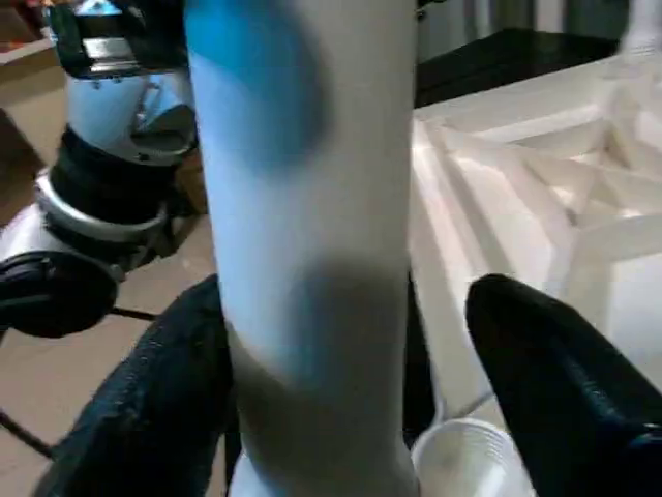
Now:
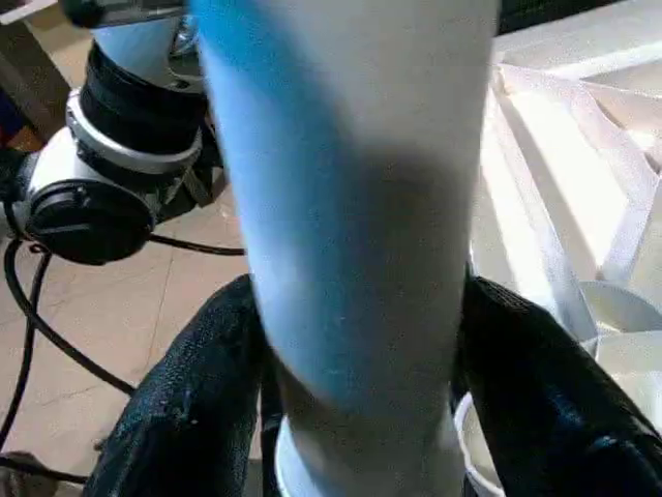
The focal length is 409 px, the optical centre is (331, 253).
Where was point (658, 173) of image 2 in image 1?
[577, 225]
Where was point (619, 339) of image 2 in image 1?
hidden
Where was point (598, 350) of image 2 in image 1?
hidden
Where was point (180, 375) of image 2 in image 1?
on the gripper
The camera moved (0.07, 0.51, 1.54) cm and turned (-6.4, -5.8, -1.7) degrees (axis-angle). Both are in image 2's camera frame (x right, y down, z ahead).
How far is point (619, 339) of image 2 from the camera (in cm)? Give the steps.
Match in image 1: hidden, so can't triangulate
Depth by eye ~ 19.4 cm
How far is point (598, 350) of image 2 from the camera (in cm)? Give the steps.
Match in image 1: hidden, so can't triangulate
Depth by eye ~ 19.2 cm
